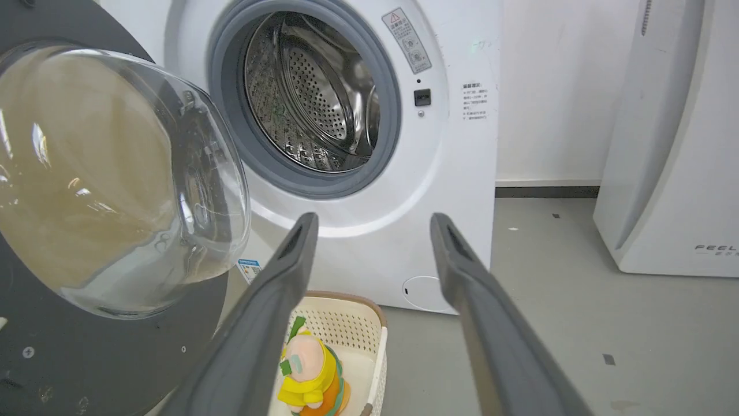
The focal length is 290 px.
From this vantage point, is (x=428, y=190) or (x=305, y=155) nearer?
(x=428, y=190)

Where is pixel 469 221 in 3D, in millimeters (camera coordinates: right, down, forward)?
(165, 25, 460)

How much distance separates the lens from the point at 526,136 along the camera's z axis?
0.83 metres

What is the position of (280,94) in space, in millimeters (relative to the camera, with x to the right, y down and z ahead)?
(-254, -324, 824)

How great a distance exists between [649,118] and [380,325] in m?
0.62

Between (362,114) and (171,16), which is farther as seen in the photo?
(362,114)

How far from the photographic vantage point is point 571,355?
1.693 feet

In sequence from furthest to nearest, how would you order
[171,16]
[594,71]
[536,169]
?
[536,169]
[594,71]
[171,16]

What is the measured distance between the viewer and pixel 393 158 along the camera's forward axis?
46.0cm

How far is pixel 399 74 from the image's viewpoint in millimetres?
384

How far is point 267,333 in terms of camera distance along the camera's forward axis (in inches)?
2.63

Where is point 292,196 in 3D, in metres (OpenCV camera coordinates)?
(-0.151, -0.017, 0.569)

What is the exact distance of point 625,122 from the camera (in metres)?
0.58

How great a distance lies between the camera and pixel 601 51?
2.211 ft

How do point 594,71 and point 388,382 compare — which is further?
point 594,71

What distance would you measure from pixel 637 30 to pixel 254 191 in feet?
2.64

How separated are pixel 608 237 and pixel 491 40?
625 mm

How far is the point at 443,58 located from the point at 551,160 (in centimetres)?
68.8

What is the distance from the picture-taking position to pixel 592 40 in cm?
66.9

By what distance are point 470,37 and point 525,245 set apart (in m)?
0.62

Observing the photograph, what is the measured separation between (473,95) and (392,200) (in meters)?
0.21

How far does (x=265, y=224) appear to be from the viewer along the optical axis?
1.999ft

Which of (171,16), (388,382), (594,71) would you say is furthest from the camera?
(594,71)
